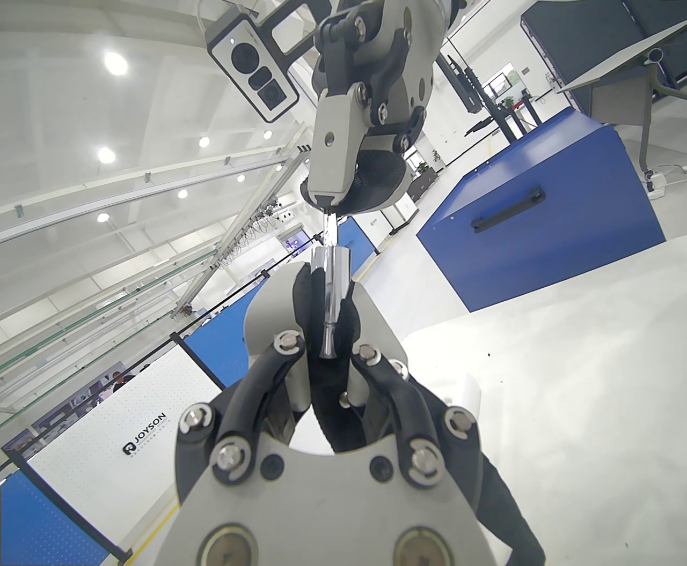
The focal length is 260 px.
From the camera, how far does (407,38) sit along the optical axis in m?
0.106

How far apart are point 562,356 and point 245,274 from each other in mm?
7013

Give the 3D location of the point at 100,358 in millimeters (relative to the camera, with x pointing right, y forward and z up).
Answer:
(-4561, 4897, -1413)

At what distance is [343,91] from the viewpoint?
0.111 m

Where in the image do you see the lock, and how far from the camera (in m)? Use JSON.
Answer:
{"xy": [331, 279], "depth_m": 0.117}

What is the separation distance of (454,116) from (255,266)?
621.2 centimetres

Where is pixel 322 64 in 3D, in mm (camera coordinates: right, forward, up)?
(-3, 123, 112)

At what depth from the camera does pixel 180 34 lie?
9.412ft

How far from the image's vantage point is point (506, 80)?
4.737 m

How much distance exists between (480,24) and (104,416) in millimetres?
8407

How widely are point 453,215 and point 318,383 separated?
2.000 ft

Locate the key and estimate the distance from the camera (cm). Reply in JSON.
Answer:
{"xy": [329, 226], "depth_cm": 12.9}

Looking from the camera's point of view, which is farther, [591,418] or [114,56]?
[114,56]

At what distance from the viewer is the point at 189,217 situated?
19.388 feet

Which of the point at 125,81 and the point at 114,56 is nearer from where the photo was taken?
the point at 114,56

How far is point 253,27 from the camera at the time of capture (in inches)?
5.83

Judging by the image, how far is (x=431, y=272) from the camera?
2.792 m

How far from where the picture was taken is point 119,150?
349.6 cm

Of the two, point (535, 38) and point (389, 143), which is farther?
point (535, 38)
